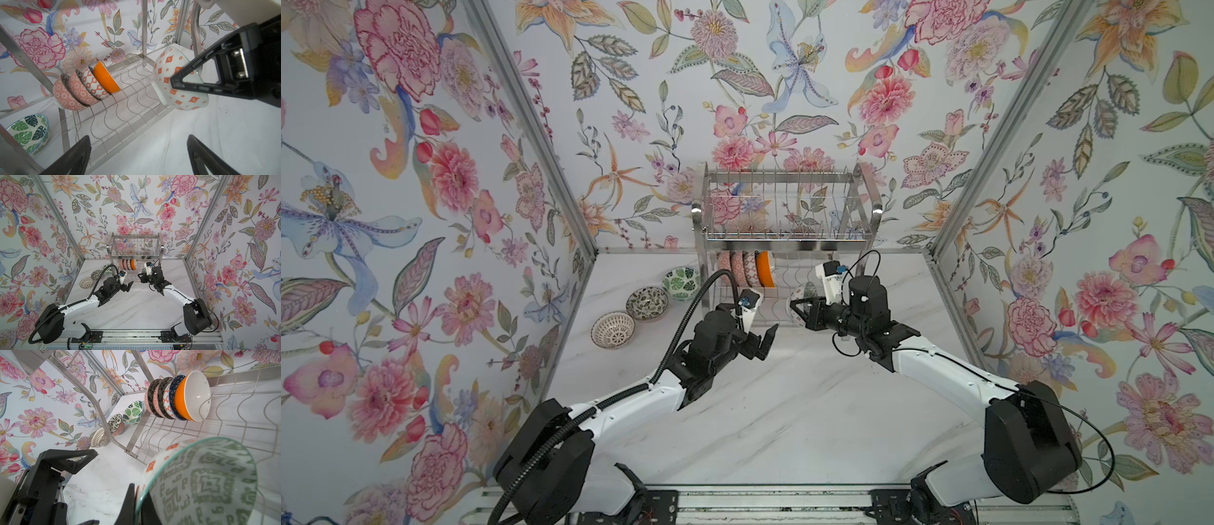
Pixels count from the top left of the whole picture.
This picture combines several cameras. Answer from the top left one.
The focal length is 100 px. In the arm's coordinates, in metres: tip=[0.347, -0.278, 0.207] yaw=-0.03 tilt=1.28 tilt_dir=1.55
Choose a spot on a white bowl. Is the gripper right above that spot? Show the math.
White bowl: pixel (162, 78)
Spot straight below the gripper: (142, 173)
Gap right in the picture ≈ 0.032 m
Gap up in the picture ≈ 0.071 m
Picture right, in the arm's axes = (cos(yaw), sin(yaw)) = (cos(-0.03), sin(-0.03)) = (1.000, -0.030)
Picture up, in the arm's axes = (-sin(yaw), cos(yaw)) = (0.030, 1.000)
Move = gap right × picture right + gap up × picture up = 0.032 × (1.000, -0.030) + 0.071 × (0.030, 1.000) = (0.034, 0.070) m
Goal = tip + move = (0.347, -0.278) + (0.034, 0.070) = (0.381, -0.208) m
Distance to move = √(0.034² + 0.070²) = 0.078 m
Lined up (within 0.02 m)? 0.078 ≥ 0.02, so no
